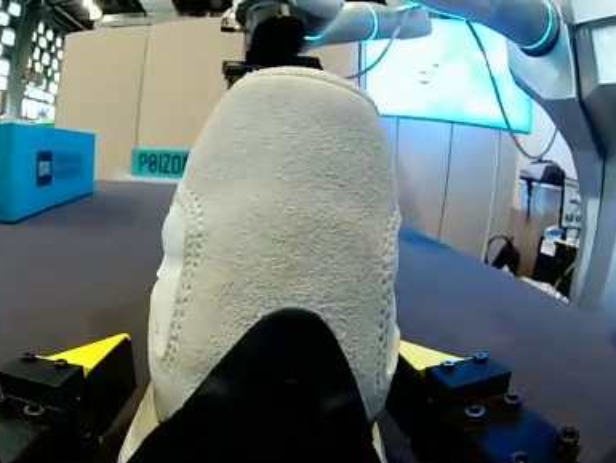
Tell me how far into the scene the spot at pixel <165, 82> sits, measured from the camera. I need it in feet.
It's roughly 6.9 feet from the lens.
The spot at pixel <205, 40> or the spot at pixel <226, 162>: which one is farther away from the camera?
The spot at pixel <205, 40> lies farther out.
How far is the spot at pixel <296, 300> from where the picture was taken in feet?
Approximately 0.2 feet.
How far away does the spot at pixel <186, 84> sit from the point where this was shot in feet?
It's 7.0 feet away.
